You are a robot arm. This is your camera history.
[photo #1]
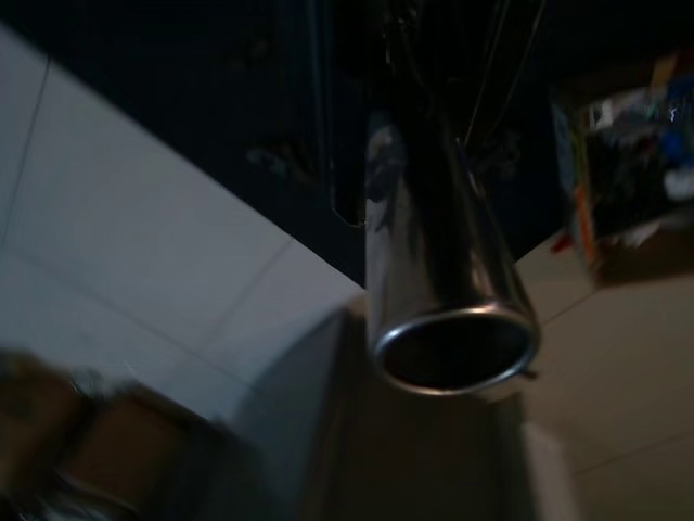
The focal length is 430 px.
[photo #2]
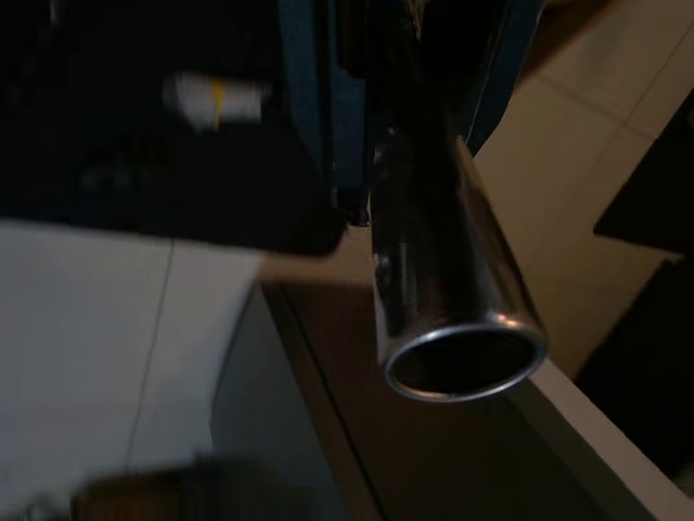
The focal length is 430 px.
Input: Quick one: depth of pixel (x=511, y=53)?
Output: ~67 mm
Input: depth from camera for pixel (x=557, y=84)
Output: ~938 mm
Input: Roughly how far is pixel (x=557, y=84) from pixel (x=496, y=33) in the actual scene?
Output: ~1044 mm
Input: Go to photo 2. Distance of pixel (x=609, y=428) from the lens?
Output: ~868 mm
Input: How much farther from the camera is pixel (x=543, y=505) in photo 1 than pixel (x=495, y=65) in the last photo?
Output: 763 mm
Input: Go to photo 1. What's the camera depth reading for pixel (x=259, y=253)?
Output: ~891 mm
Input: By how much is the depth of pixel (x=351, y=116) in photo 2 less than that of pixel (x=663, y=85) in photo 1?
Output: 444 mm
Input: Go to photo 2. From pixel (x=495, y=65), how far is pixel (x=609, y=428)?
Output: ~1015 mm
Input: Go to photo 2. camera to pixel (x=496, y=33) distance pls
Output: ~65 mm
